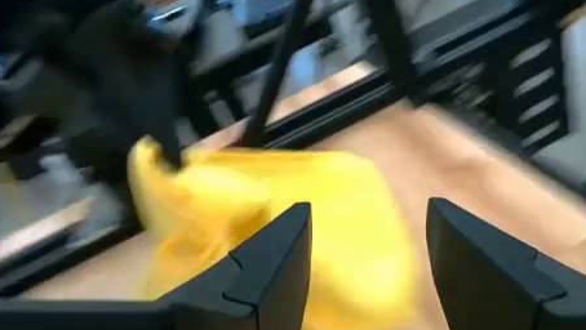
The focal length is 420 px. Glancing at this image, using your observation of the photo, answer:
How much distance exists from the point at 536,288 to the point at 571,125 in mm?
650

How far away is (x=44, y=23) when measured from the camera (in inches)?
8.14

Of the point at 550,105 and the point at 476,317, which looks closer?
the point at 476,317

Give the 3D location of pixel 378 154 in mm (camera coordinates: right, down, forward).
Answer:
(96, -12, 457)

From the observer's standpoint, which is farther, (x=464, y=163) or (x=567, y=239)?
(x=464, y=163)

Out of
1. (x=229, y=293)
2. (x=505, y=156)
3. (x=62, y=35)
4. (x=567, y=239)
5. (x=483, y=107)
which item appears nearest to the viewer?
(x=229, y=293)

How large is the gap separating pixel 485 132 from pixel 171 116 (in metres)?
0.32

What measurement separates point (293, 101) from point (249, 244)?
54.8cm

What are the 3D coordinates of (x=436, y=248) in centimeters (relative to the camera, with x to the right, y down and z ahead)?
(3.4, 1.9, 9.6)

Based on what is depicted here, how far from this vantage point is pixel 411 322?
27.8cm

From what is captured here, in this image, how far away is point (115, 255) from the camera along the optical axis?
0.50 metres

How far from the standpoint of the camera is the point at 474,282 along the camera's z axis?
77mm

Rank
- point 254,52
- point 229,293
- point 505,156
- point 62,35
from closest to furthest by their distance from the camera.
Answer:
point 229,293, point 62,35, point 505,156, point 254,52

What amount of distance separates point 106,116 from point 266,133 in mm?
311

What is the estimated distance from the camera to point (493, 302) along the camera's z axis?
7.0 centimetres

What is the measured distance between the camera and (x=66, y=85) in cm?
21.6

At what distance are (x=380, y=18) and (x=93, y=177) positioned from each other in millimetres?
370

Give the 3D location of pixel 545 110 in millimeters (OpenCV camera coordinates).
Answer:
(363, -79, 563)

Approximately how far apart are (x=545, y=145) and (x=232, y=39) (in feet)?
2.12

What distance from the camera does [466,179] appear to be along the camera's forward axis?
367 millimetres

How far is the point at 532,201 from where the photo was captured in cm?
31.3

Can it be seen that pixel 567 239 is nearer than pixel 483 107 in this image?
Yes

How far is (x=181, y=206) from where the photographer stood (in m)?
0.21
